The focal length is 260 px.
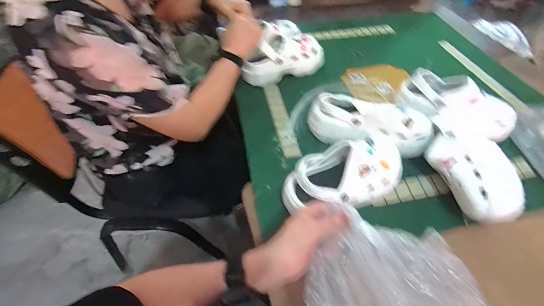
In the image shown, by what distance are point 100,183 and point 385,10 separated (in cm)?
133.9

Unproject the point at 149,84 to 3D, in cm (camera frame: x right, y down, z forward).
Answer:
(-22.4, -12.5, 47.6)

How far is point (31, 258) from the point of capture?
1.028 metres

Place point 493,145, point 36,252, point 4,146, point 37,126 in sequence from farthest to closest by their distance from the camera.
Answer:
1. point 36,252
2. point 37,126
3. point 4,146
4. point 493,145

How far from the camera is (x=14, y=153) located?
555 mm

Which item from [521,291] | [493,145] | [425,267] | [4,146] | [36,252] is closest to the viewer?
[425,267]

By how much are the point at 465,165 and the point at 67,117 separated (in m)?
0.805

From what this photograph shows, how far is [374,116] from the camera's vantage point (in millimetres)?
558

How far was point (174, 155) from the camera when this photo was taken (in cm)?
68.9

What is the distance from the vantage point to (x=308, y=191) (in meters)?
0.440

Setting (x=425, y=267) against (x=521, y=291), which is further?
(x=521, y=291)

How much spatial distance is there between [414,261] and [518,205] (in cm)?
27.5

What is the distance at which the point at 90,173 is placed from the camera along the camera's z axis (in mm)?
710

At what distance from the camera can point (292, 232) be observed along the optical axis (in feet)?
1.181

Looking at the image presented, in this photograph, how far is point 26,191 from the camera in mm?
1131

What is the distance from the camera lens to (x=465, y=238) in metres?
0.886

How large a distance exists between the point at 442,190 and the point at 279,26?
2.038 ft

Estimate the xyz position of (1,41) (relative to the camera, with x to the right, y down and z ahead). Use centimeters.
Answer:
(-143.4, -59.1, 137.5)

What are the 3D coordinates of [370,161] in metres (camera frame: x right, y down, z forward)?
(0.183, 0.015, 0.484)

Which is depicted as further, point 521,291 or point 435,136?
point 521,291

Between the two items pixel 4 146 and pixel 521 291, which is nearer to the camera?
pixel 4 146

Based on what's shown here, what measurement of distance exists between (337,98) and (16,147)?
0.697m

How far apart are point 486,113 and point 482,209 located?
247 millimetres
